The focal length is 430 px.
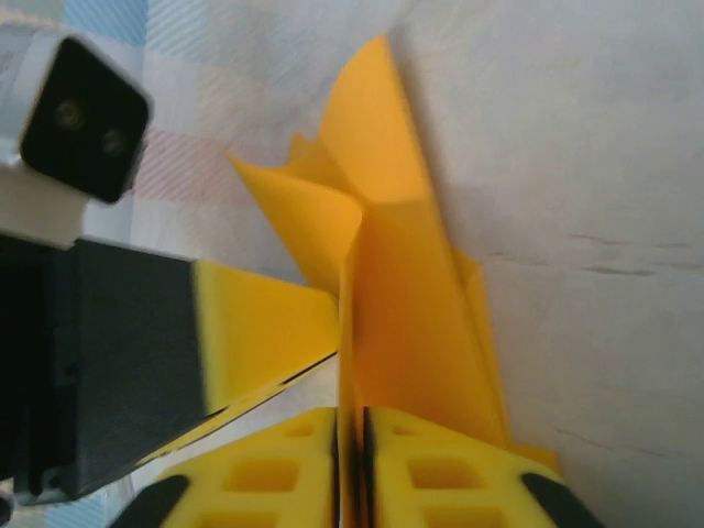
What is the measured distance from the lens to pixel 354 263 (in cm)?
11.5

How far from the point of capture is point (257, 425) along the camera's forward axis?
17.6 centimetres

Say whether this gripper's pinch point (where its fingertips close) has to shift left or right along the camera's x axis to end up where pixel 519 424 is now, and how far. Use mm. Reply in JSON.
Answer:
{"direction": "right", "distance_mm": 30}

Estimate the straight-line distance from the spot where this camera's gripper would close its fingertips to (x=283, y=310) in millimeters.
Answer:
33

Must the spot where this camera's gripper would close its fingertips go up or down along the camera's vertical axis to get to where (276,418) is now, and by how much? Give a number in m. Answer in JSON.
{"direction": "down", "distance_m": 0.022}

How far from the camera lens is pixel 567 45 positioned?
7.2 cm

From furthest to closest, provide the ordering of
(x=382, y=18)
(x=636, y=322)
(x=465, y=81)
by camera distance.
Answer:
(x=382, y=18) → (x=465, y=81) → (x=636, y=322)

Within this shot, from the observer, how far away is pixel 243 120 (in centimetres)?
20.0

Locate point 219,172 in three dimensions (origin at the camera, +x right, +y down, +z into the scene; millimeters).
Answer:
(-67, -49, 228)

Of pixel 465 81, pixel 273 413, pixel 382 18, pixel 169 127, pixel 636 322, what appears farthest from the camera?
pixel 169 127

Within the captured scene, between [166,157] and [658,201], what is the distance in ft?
1.131

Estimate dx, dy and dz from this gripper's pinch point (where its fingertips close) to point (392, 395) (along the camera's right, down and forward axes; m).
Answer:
(0.009, -0.005, 0.008)

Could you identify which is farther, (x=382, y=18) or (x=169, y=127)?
(x=169, y=127)

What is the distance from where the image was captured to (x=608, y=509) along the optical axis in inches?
2.56

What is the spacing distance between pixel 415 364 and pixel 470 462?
30mm

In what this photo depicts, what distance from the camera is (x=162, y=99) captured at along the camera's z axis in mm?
365

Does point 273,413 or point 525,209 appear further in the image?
point 273,413

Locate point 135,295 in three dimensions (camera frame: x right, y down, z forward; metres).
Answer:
(-0.049, 0.007, 0.100)

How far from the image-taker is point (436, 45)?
0.098 m

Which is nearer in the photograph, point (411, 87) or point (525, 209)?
point (525, 209)

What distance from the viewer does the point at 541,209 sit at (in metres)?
0.075

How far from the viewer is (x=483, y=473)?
0.064 metres

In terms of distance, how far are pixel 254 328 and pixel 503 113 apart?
0.070m

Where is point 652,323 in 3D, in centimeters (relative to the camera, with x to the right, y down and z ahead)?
(4.3, 0.8, 6.1)

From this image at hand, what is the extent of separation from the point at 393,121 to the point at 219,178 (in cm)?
14.7

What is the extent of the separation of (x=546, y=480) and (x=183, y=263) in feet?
0.272
